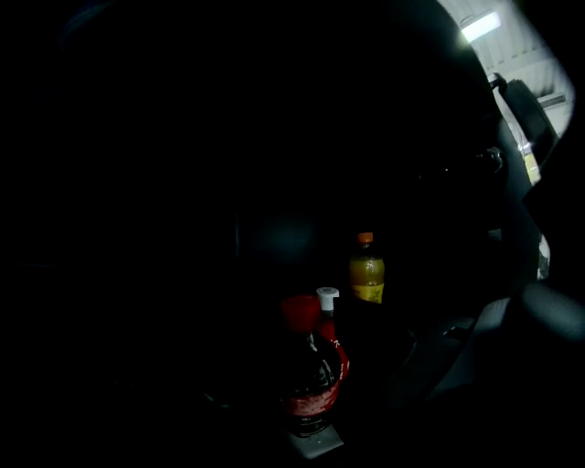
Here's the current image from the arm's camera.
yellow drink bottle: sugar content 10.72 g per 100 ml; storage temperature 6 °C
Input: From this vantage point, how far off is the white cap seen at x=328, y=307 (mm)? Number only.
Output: 148
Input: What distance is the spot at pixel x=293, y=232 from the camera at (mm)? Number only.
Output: 269
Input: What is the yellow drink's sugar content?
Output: The yellow drink's sugar content is 10.72 g per 100 ml.
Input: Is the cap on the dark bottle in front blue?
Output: No, it's red.
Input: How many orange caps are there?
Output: There is one orange cap.
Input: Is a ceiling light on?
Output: Yes, a bright light is on at the top right.
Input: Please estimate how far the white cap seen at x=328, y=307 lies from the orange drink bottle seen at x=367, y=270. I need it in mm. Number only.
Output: 100
